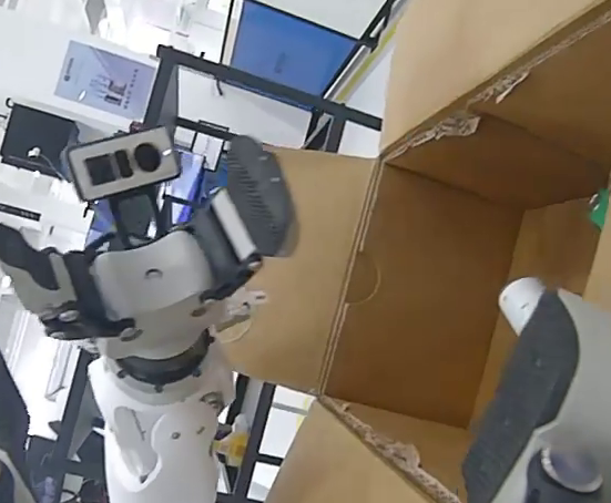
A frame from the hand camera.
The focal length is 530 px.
the spot at pixel (276, 14) z-depth: 3.713 meters
which farther the spot at pixel (550, 279) or the spot at pixel (542, 347): The spot at pixel (550, 279)
sensor-to-spot at pixel (13, 29) distance: 3.536 meters
sensor-to-spot at pixel (591, 484) distance: 0.072 meters
the spot at pixel (220, 77) range from camera: 1.026 meters
estimated 3D distance, the spot at pixel (276, 14) to the spot at pixel (591, 484): 3.987 meters
distance from camera to the spot at pixel (572, 459): 0.075 meters
